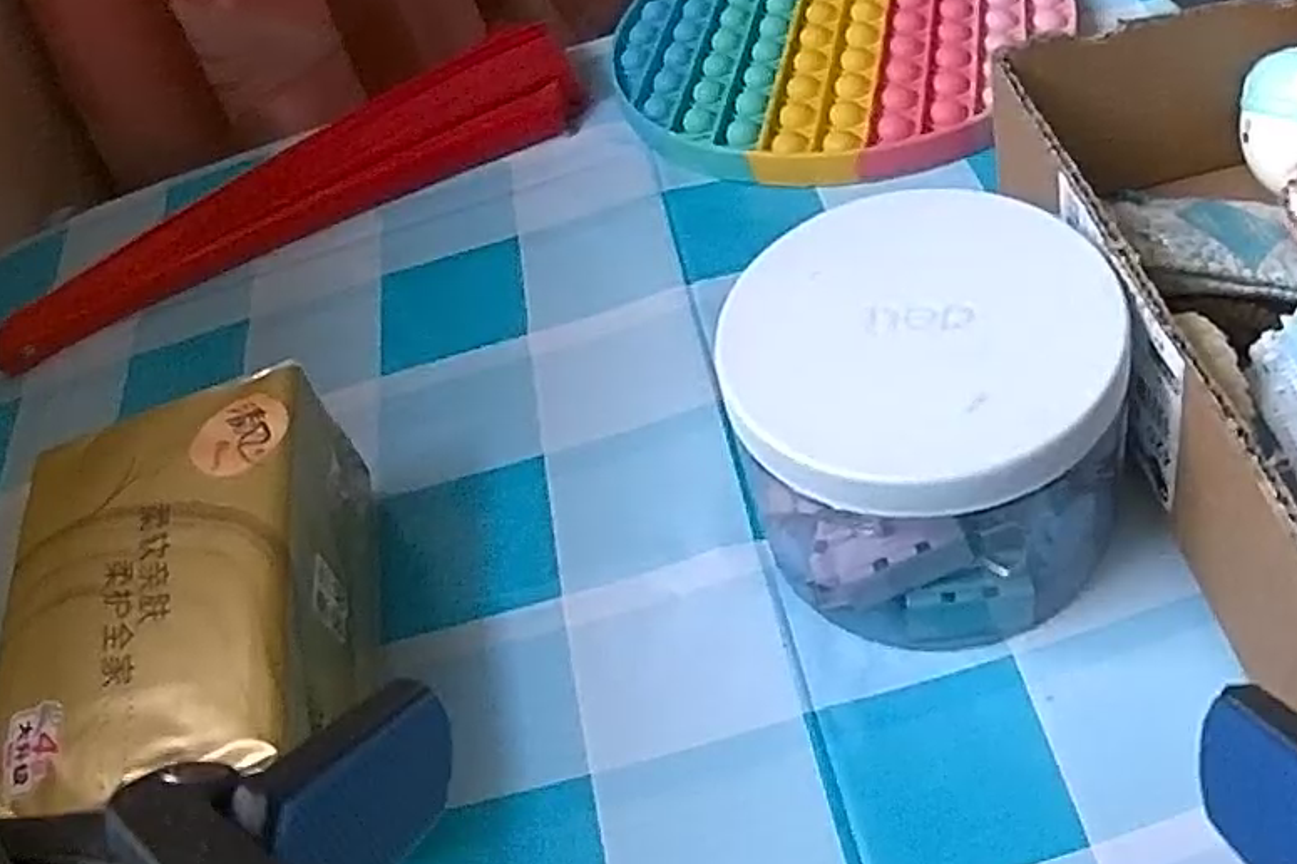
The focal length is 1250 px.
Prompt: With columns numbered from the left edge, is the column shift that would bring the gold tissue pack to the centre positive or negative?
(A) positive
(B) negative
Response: (A)

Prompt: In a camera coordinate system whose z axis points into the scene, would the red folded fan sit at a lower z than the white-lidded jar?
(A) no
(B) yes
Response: (A)

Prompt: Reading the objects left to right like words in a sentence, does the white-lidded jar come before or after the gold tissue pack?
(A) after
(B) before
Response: (A)

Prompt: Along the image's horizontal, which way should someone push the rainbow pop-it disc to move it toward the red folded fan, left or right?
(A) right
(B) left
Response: (B)

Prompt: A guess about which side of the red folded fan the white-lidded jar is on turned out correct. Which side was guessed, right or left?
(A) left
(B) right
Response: (B)

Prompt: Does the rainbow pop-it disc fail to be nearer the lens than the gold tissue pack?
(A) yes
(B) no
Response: (A)

